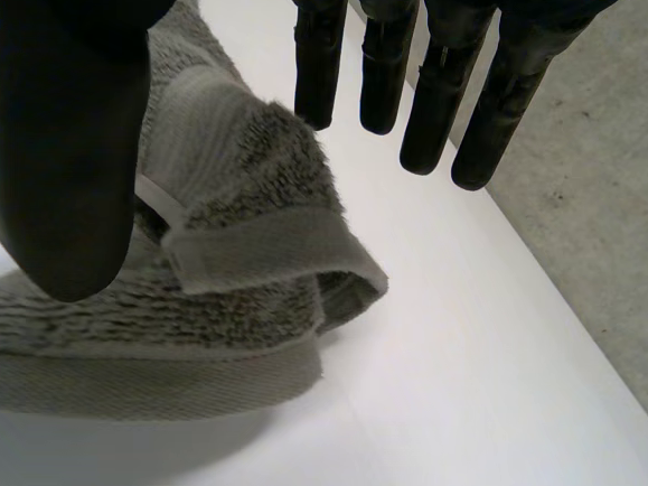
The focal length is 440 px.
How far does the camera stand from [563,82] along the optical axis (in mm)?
638

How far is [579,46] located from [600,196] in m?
0.211

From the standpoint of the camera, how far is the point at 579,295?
636mm

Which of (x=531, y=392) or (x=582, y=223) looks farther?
(x=582, y=223)

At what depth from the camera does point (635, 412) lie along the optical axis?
1.870 feet

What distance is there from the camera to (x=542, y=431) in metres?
0.406

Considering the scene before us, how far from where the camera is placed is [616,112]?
60.1 centimetres

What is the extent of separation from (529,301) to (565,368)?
0.085 metres

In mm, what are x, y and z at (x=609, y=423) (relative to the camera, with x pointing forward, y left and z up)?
(503, -322, -204)

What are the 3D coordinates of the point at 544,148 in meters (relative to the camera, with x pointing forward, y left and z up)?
(0.656, -0.322, 0.139)

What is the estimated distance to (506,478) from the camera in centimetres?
34.2

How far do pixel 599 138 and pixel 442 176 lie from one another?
0.750 ft

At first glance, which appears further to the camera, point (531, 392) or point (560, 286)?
point (560, 286)

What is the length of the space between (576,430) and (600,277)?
0.259 metres

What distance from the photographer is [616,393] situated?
1.857 ft

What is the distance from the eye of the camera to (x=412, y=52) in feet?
2.521

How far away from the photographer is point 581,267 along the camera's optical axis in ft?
2.079

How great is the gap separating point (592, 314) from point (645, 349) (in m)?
0.073

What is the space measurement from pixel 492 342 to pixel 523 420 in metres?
0.074

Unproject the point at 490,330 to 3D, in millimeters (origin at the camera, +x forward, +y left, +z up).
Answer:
(443, -166, -88)
